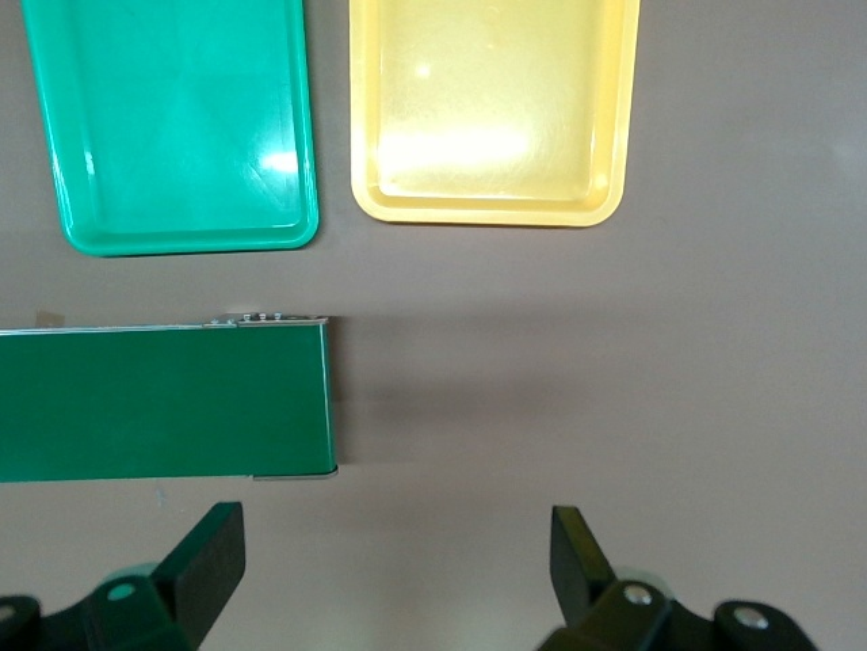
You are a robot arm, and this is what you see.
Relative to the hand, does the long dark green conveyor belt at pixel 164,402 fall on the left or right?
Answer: I'm going with left.
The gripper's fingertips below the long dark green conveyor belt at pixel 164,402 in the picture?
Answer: Yes.
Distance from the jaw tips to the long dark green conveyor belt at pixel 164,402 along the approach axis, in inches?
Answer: The long dark green conveyor belt at pixel 164,402: 13.1 in.
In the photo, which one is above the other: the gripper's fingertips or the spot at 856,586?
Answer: In the photo, the gripper's fingertips are above the spot at 856,586.
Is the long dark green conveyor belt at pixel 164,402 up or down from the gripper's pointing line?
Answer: In gripper coordinates, pointing straight at the long dark green conveyor belt at pixel 164,402 requires the gripper to move down.
